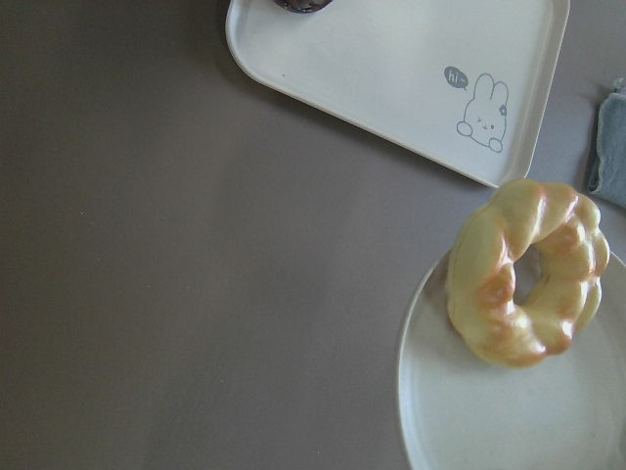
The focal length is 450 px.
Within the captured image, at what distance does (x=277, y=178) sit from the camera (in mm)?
332

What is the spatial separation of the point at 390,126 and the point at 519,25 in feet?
0.59

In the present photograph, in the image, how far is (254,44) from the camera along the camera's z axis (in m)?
0.32

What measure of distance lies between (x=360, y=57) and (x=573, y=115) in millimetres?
265

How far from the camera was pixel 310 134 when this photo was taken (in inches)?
13.44

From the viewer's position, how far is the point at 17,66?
256mm

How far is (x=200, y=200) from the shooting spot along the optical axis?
0.31 m

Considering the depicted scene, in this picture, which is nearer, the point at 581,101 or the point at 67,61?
the point at 67,61

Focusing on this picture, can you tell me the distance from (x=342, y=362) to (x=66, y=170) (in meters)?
0.24

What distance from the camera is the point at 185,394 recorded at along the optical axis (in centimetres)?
31.5

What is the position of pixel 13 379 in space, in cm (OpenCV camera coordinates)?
(-17.8, 8.4, 26.8)

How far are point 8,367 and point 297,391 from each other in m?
0.19

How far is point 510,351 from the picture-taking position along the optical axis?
7.96 inches

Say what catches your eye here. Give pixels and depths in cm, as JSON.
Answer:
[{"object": "donut", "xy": [489, 294], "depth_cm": 19.7}]

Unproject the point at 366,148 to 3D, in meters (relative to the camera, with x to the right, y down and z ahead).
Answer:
(0.042, -0.072, 0.365)

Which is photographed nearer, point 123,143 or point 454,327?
point 454,327

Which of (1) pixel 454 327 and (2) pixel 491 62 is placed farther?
(2) pixel 491 62

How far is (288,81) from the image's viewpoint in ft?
1.08
